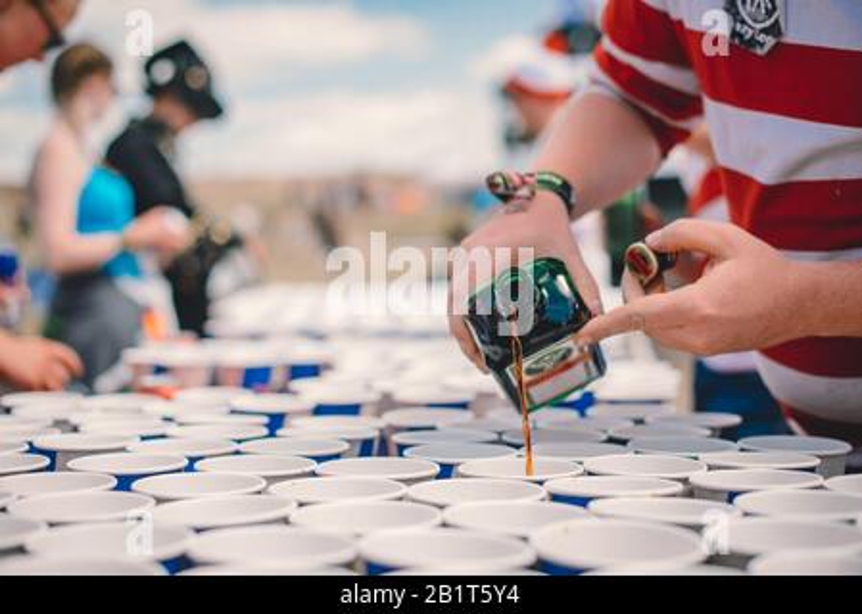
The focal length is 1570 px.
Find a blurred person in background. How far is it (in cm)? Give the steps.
Position in the image: (96, 225)
Opposite edges: (70, 48), (116, 386)
Size in pixels = sqrt((116 - 70)^2 + (386 - 48)^2) = 341 px
Real size ≈ 101.5 cm
Distance from the camera = focal length * real size / size in pixels = 1570 * 101.5 / 341 = 467.3 cm
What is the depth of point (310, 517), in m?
2.38
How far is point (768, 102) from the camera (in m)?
2.80
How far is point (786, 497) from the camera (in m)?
2.43
